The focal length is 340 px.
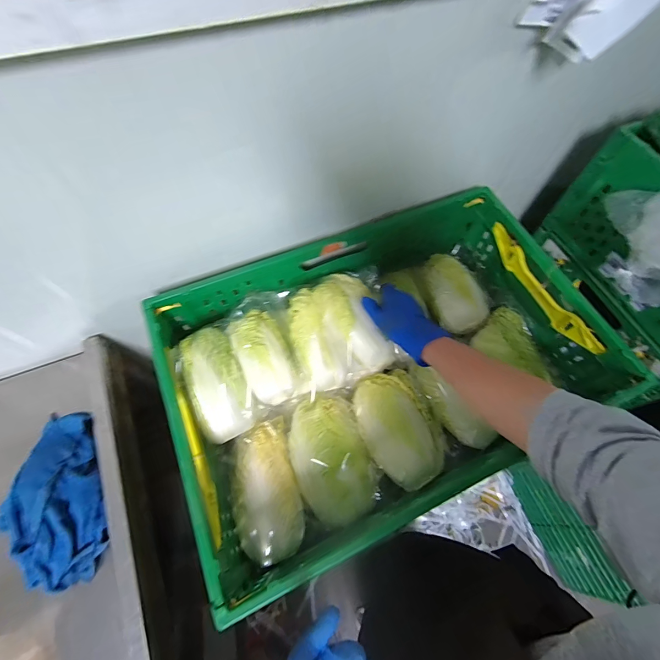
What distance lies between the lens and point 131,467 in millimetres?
511

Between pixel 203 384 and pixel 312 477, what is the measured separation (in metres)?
0.209

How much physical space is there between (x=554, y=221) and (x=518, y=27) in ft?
1.515

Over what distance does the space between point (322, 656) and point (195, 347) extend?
1.219 feet

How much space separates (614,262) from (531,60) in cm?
41.5

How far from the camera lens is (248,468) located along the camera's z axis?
0.509m

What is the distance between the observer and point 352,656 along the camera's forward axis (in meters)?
0.300

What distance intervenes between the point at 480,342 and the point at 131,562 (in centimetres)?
62.9

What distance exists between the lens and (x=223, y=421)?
0.482 m

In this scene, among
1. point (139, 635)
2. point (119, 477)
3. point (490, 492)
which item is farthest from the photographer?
point (490, 492)

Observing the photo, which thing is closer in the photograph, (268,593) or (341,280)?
(268,593)

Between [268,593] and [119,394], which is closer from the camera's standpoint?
[268,593]

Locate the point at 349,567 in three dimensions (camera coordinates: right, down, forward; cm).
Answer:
(7.0, 83.9, 122.0)

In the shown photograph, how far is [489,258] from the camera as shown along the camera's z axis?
0.682m

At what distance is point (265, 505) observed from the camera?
488mm

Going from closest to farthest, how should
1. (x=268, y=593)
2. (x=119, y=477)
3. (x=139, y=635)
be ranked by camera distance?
(x=268, y=593) < (x=139, y=635) < (x=119, y=477)

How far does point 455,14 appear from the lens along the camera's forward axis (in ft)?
1.164

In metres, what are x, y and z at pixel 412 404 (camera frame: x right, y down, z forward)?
(0.140, 0.127, 0.578)

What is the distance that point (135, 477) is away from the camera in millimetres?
508

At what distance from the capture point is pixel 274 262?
0.572 metres

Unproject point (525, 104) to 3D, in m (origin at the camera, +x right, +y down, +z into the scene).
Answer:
(0.299, -0.344, 0.507)

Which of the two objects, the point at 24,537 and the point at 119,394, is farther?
the point at 119,394

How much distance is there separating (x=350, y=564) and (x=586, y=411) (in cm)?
119.2
